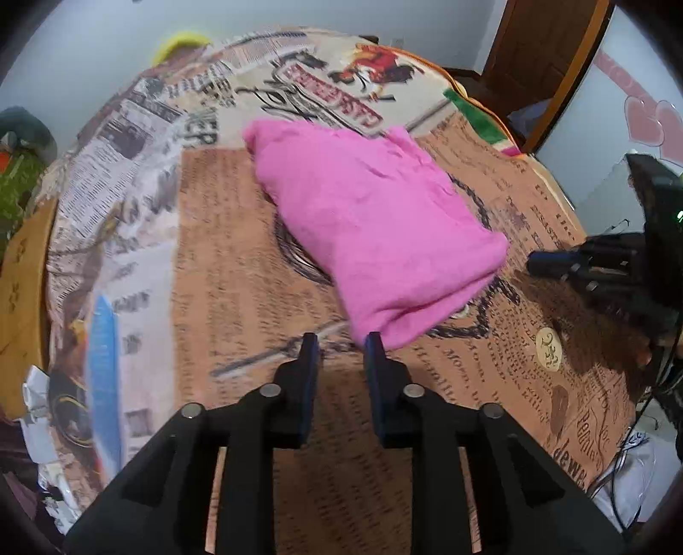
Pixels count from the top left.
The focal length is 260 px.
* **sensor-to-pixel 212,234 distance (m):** 0.201
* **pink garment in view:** Yes.
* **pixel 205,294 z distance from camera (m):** 0.166
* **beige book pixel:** Can't see any beige book.
